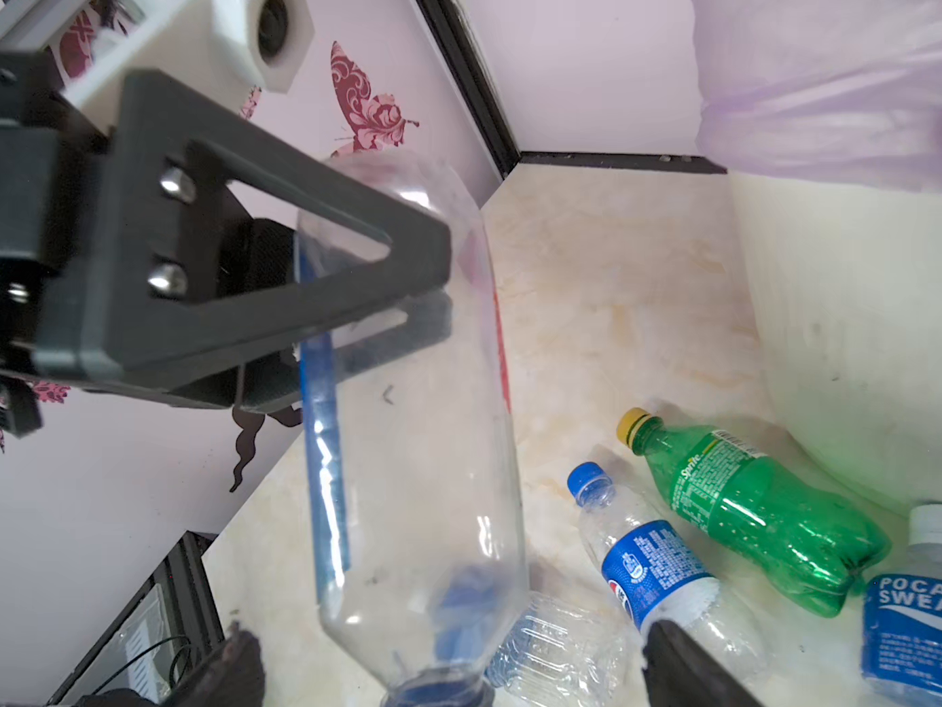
- Which sideways error, right or left from the camera's view, does the gripper have when the blue-capped bottle @ 663,584 is the reference? Format: JSON
- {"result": "left"}
- Which vertical edge of the frame is not the closest one to the green bottle @ 794,528, left or right? Format: JSON
- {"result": "left"}
